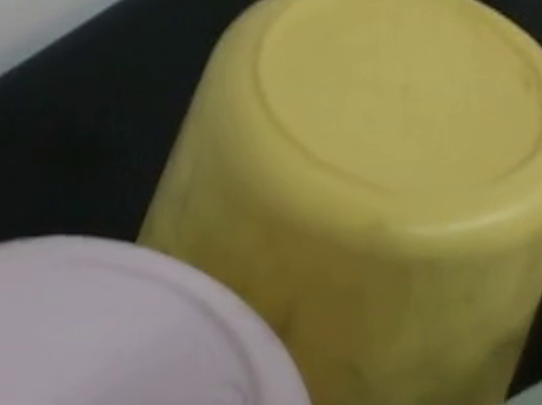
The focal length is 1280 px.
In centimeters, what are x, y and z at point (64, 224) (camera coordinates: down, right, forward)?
(0.6, -5.4, 33.2)

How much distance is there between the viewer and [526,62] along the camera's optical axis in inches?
7.68

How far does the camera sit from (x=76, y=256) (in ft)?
0.482

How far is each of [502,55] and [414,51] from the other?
0.014 m

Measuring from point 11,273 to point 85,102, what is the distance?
0.226 meters

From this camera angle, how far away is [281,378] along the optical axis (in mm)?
142

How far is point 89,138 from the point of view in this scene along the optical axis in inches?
14.03

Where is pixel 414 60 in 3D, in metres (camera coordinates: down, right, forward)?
(-0.021, 0.021, 0.189)

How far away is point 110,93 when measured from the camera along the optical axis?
37.0 centimetres

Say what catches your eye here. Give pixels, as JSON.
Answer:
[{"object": "yellow cup", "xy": [391, 228]}]

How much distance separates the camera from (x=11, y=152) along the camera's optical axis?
1.136ft

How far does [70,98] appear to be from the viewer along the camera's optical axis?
365 millimetres

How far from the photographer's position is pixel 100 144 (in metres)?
0.356
